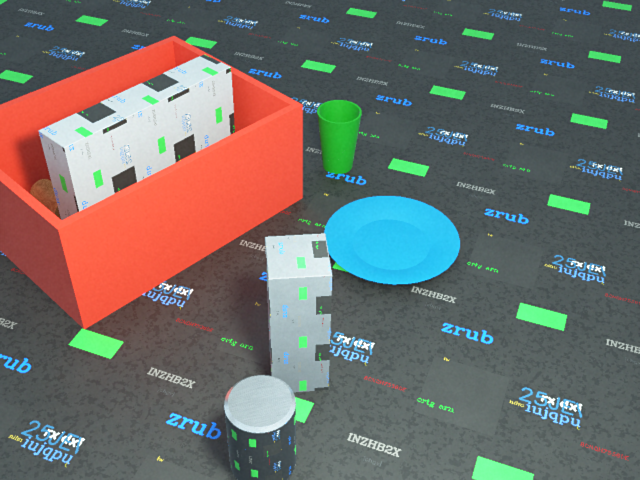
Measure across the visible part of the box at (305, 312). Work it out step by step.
True size ≈ 6.8 cm
Edges: (268, 314), (330, 312)
Apparent size = √((330 - 268)² + (314 - 312)²) = 62 px
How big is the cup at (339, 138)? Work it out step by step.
True size ≈ 11.8 cm
Edges: (339, 100), (339, 173)
Apparent size = 173 - 100 = 73 px
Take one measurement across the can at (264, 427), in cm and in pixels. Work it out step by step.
True size ≈ 7.1 cm
Edges: (226, 427), (295, 427)
Apparent size = 295 - 226 = 69 px
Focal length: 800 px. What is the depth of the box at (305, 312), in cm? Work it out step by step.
Depth = focal length × true size / apparent size = 800 × 6.8 / 62 = 87.7 cm
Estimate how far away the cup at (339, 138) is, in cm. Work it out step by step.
Depth = focal length × true size / apparent size = 800 × 11.8 / 73 = 129.3 cm
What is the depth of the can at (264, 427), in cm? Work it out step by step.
Depth = focal length × true size / apparent size = 800 × 7.1 / 69 = 82.3 cm
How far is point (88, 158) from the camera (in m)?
1.045
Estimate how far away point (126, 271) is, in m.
1.048
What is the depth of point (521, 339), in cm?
103.9
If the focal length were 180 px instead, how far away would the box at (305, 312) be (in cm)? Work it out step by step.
Depth = focal length × true size / apparent size = 180 × 6.8 / 62 = 19.7 cm
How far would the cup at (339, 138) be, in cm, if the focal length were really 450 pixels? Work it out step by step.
Depth = focal length × true size / apparent size = 450 × 11.8 / 73 = 72.7 cm
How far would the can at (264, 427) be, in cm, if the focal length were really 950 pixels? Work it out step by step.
Depth = focal length × true size / apparent size = 950 × 7.1 / 69 = 97.8 cm
